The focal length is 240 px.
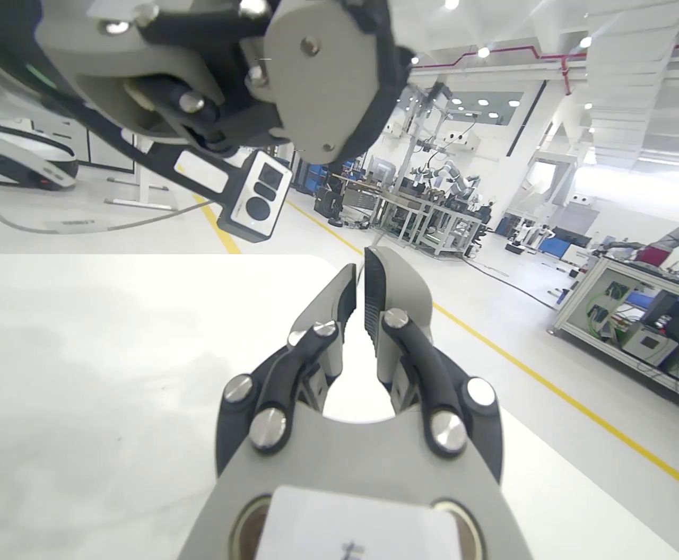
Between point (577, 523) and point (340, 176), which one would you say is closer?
point (577, 523)

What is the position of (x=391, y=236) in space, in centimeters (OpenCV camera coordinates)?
(57.2, -46.4, 435.0)

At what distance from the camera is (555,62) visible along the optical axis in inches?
177.14

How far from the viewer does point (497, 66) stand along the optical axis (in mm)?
5291

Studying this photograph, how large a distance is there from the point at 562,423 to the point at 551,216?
6.07 meters

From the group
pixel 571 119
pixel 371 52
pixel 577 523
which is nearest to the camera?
pixel 371 52

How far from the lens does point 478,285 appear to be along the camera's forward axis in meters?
3.33

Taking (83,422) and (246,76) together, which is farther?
(83,422)

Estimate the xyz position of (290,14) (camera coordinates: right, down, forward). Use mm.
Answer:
(-19, -68, 65)

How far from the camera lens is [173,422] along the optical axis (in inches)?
8.93

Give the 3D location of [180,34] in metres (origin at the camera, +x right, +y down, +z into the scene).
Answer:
(-0.056, -0.071, 0.073)

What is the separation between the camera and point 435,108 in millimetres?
4025

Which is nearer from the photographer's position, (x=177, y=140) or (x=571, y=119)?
(x=177, y=140)

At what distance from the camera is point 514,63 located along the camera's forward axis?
5035 millimetres

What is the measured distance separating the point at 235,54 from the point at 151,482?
0.29 meters

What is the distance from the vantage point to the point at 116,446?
197 millimetres

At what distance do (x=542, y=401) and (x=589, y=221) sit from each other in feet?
19.96

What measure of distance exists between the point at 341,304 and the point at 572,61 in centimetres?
682.9

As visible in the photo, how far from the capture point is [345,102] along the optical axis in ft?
0.30

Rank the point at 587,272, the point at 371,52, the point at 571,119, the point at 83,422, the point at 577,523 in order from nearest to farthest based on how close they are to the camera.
the point at 371,52 → the point at 83,422 → the point at 577,523 → the point at 587,272 → the point at 571,119

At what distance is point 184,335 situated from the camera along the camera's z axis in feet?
1.04

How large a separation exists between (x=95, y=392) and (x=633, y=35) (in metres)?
5.89

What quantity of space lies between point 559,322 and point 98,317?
11.064ft
